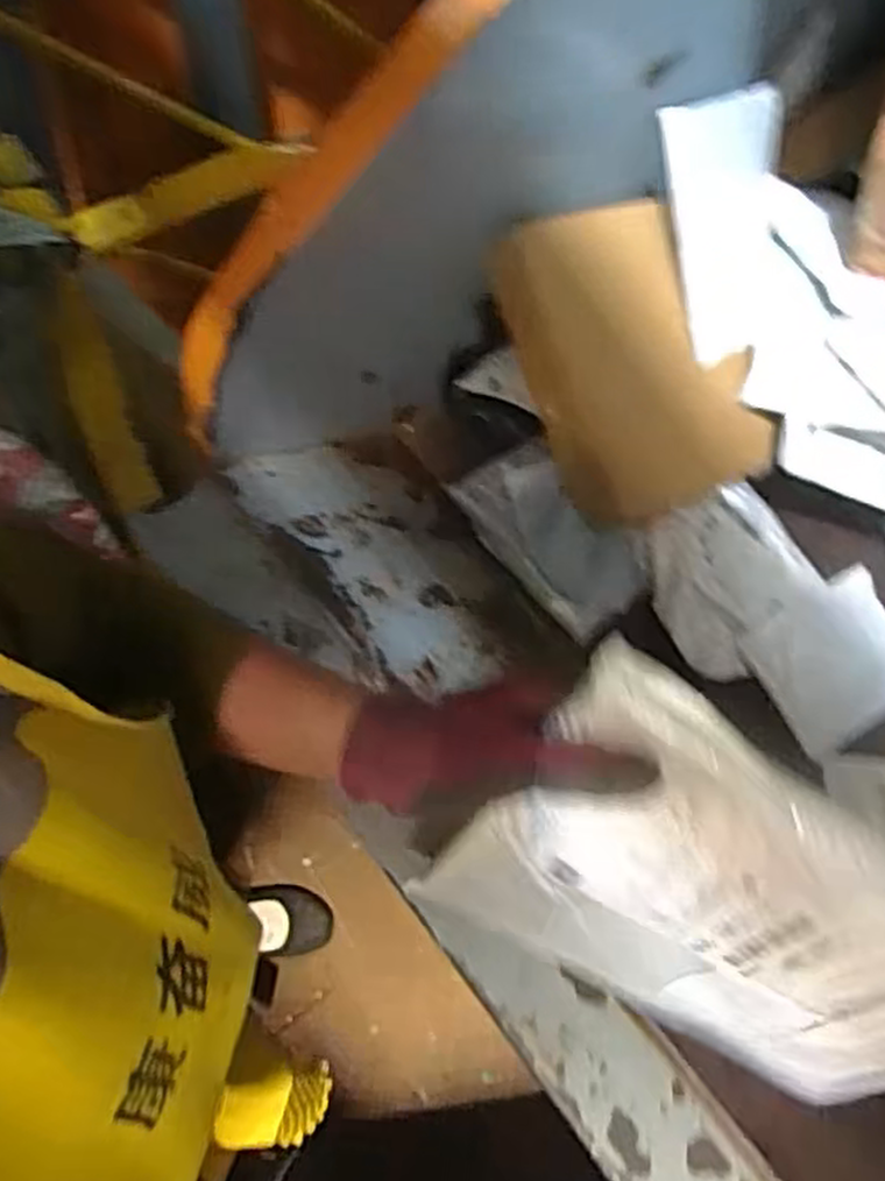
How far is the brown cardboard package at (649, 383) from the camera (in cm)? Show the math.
Opposite edges: (567, 214), (691, 503)
Actual size ≈ 23.9 cm
Size in the image = sqrt((691 - 567)^2 + (503 - 214)^2) = 314 px
Focal length ≈ 880 px
Distance = focal length * actual size / size in the image = 880 * 23.9 / 314 = 67.0 cm
